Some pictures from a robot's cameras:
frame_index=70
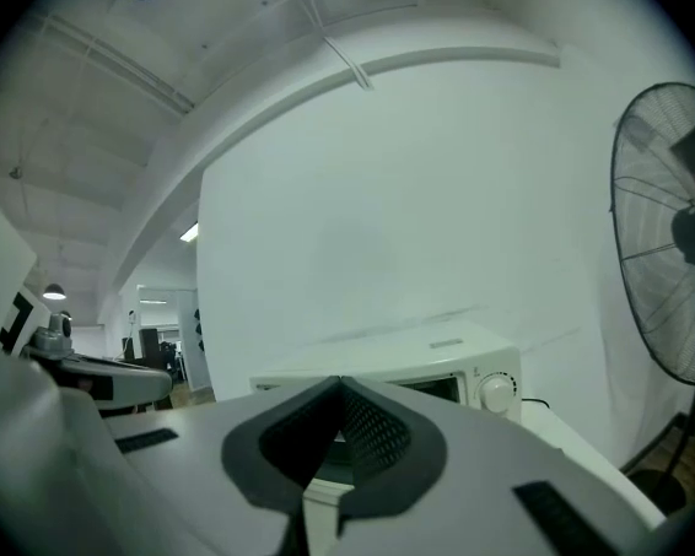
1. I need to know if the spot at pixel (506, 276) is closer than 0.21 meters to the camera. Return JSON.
{"answer": false}
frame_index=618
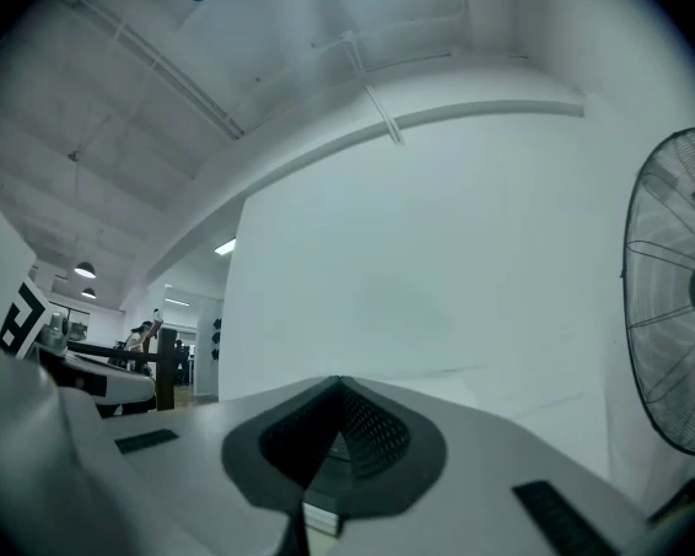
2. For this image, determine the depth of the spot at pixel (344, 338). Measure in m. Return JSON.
{"answer_m": 0.564}
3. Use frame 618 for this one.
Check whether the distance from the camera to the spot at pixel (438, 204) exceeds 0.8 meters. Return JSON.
{"answer": false}
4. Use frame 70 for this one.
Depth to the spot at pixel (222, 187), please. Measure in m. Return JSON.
{"answer_m": 0.774}
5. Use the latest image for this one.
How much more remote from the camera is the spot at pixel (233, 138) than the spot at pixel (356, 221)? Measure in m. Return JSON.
{"answer_m": 0.941}
